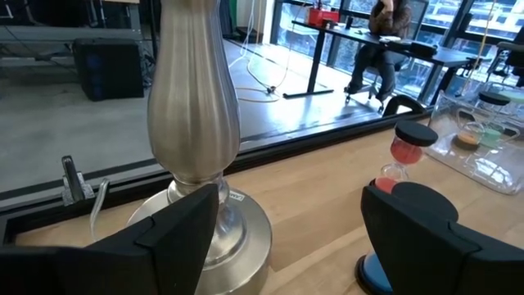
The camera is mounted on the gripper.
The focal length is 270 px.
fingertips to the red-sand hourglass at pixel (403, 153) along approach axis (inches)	7
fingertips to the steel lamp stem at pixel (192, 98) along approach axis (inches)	2
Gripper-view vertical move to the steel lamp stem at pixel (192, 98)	up
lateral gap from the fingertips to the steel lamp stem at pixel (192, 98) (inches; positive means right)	-2
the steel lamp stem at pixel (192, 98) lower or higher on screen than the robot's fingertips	higher
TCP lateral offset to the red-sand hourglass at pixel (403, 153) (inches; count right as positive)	6
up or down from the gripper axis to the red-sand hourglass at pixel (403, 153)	down
